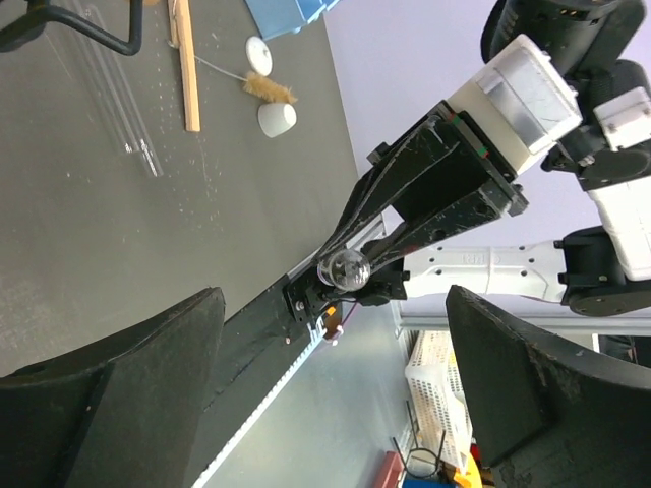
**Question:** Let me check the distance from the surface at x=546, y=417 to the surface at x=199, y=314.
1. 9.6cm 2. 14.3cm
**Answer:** 1. 9.6cm

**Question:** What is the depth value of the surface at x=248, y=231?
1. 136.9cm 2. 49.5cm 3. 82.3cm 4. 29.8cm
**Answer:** 2. 49.5cm

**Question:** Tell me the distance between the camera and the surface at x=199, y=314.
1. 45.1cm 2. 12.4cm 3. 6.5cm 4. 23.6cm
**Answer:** 2. 12.4cm

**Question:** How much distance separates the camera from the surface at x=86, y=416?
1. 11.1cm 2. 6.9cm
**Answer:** 2. 6.9cm

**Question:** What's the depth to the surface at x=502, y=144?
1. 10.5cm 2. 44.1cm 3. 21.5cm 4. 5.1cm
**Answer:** 3. 21.5cm

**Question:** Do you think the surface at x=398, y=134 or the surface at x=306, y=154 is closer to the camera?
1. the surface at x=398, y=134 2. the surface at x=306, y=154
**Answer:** 2. the surface at x=306, y=154

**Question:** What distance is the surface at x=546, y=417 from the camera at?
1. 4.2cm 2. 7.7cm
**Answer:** 2. 7.7cm

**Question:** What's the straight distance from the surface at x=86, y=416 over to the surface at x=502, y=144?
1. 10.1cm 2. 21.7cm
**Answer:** 2. 21.7cm

